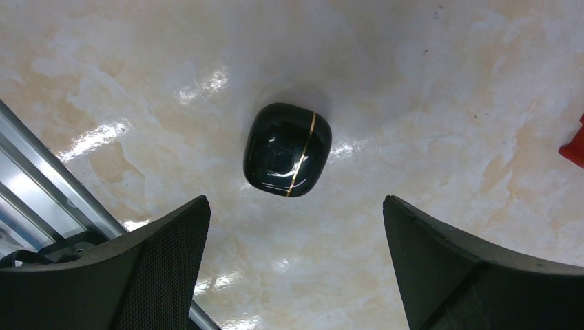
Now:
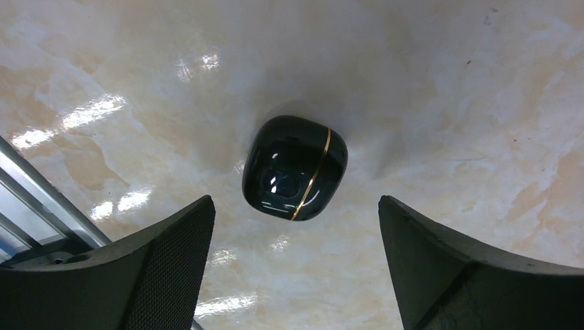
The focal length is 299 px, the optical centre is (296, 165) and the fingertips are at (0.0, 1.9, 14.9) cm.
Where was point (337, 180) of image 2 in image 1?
[323, 158]
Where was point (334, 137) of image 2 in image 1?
[319, 120]
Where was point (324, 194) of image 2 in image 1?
[314, 171]
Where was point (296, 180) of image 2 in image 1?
[289, 161]
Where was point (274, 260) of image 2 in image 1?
[274, 243]
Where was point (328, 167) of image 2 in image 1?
[314, 146]
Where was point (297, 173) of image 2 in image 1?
[289, 154]
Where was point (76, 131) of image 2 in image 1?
[99, 129]
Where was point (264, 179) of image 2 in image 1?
[262, 162]
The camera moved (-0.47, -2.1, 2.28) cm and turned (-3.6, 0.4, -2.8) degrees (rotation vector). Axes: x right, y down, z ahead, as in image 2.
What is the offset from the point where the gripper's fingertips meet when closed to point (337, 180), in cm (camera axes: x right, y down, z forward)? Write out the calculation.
Match in image 1: (323, 158)
Lens distortion: small
With the camera's turn undone = (323, 158) rotated by (3.6, -0.4, 2.8) degrees = (322, 140)
Parallax in y = 140 - 180 = -40 px
Pixels from centre = 140 - 165 = -25 px
Depth = (focal length * move down - pixels from centre * move ahead) / parallax = (299 * (-2.1) - (-25) * 2.28) / (-40) = (-627.9 - (-57)) / (-40) = -570.9 / (-40) = 14.3 cm
Right of the camera = (x - centre x) * depth / focal length = (337 - 296) * 14.3 / 299 = 2.0 cm
Down from the camera = (y - centre y) * depth / focal length = (180 - 165) * 14.3 / 299 = 0.7 cm
Offset = (right, down, depth) - fingertips = (2.0, 0.7, 14.3) - (0.0, 1.9, 14.9) = (2.0, -1.2, -0.6) cm
Would closing now pinch that exact spot? maybe
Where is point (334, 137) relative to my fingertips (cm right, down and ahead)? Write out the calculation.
Match in image 1: (319, 120)
Lens distortion: small
With the camera's turn undone = (319, 120) rotated by (3.6, -0.4, 2.8) degrees = (320, 102)
Parallax in y = 102 - 137 = -35 px
Pixels from centre = 102 - 165 = -63 px
Depth = (focal length * move down - pixels from centre * move ahead) / parallax = (299 * (-2.1) - (-63) * 2.28) / (-35) = (-627.9 - (-143.64)) / (-35) = -484.26 / (-35) = 13.8 cm
Right of the camera = (x - centre x) * depth / focal length = (334 - 296) * 13.8 / 299 = 1.8 cm
Down from the camera = (y - centre y) * depth / focal length = (137 - 165) * 13.8 / 299 = -1.3 cm
Offset = (right, down, depth) - fingertips = (1.8, -1.3, 13.8) - (0.0, 1.9, 14.9) = (1.8, -3.2, -1.1) cm
Would closing now pinch that exact spot? no
